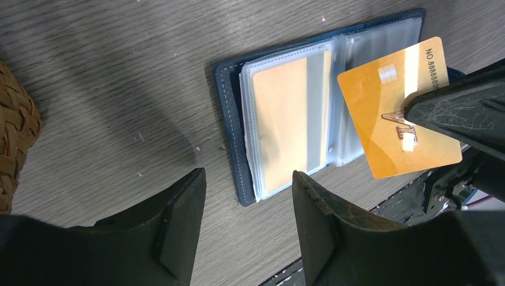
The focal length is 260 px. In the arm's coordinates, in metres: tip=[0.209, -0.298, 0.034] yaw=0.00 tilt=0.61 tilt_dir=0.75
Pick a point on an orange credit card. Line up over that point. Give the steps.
Orange credit card: pixel (398, 107)
Spot straight below the gripper: (236, 164)
Gap right in the picture ≈ 0.091 m
Gap up in the picture ≈ 0.034 m
Picture right, in the arm's axes = (cos(yaw), sin(yaw)) = (cos(0.00), sin(0.00)) = (1.000, 0.000)
Picture up, in the arm's axes = (-sin(yaw), cos(yaw)) = (0.000, 1.000)
Move = gap right × picture right + gap up × picture up = 0.091 × (1.000, 0.000) + 0.034 × (0.000, 1.000) = (0.091, 0.034) m
Target = tip + move = (0.209, -0.298) + (0.091, 0.034) = (0.300, -0.264) m
Distance to move = √(0.091² + 0.034²) = 0.097 m
Lined up before the move (within 0.02 m)? 0.097 ≥ 0.02, so no
